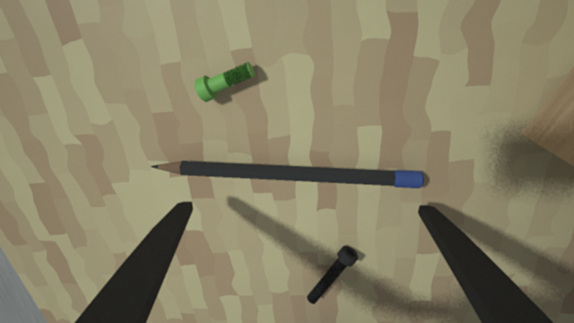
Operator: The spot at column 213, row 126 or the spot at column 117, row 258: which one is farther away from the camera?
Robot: Probably the spot at column 117, row 258.
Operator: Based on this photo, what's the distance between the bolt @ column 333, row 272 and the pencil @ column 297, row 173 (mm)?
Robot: roughly 57 millimeters
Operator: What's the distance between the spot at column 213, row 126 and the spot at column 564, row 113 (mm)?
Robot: I'd say 128 millimeters.
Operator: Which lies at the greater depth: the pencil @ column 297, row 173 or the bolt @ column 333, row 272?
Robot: The bolt, it's more distant.
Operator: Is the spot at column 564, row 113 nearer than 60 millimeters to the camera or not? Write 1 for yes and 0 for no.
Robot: 0
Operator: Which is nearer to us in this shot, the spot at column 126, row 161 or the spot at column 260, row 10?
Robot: The spot at column 260, row 10 is closer.
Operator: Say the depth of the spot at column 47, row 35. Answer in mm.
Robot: I'd say 123 millimeters.
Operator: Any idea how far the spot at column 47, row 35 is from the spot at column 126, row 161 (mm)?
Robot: I get 58 millimeters.
